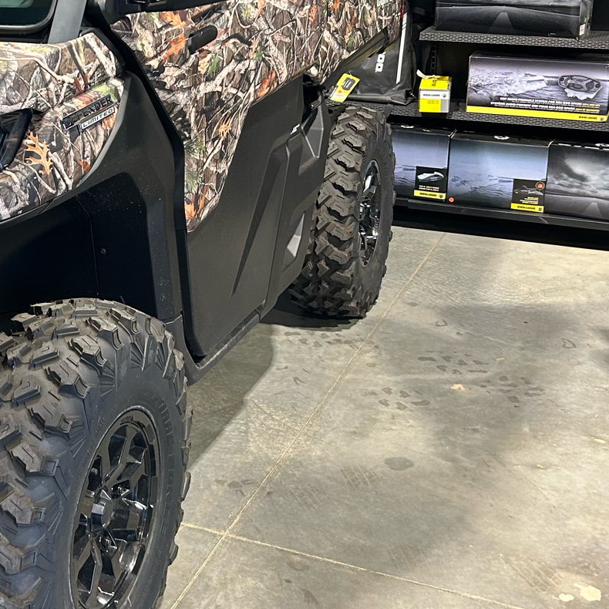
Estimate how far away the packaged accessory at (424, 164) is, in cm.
563.7
